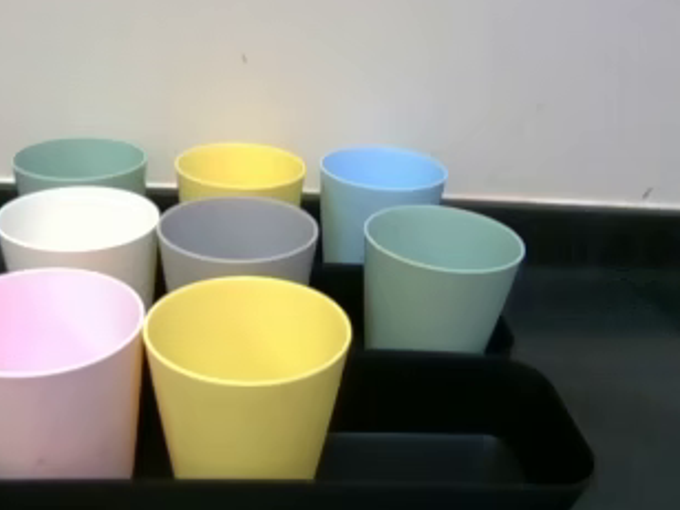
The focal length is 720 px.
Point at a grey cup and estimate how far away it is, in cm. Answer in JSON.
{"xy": [230, 237], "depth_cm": 36.9}
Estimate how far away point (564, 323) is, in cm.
46.5
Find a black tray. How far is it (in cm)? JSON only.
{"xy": [455, 458], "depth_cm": 34.0}
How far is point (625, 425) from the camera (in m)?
0.37
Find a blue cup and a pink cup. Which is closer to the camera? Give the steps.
Blue cup: at (387, 168), depth ≈ 45.9 cm
Pink cup: at (34, 330), depth ≈ 28.0 cm
Comparison: 28.0 < 45.9
Closer: pink cup
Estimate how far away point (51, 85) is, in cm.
44.6
